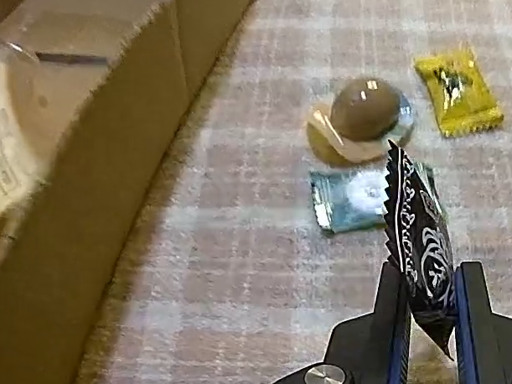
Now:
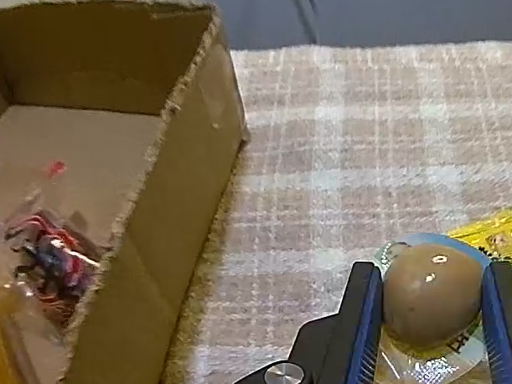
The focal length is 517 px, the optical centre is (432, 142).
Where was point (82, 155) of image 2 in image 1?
[114, 6]
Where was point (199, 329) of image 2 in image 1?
[205, 118]
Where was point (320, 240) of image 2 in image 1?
[312, 60]
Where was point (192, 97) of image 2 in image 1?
out of view
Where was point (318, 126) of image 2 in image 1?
out of view
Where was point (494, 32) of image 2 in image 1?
out of view
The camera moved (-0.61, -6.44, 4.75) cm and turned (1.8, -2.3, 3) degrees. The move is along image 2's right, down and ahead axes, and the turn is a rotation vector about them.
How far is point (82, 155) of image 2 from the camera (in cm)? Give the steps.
Match in image 1: (114, 6)
Lens distortion: too large to triangulate
Estimated depth ≈ 20.0 cm
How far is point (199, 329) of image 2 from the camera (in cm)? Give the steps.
Match in image 1: (205, 118)
Lens distortion: too large to triangulate
Estimated depth ≈ 15.7 cm
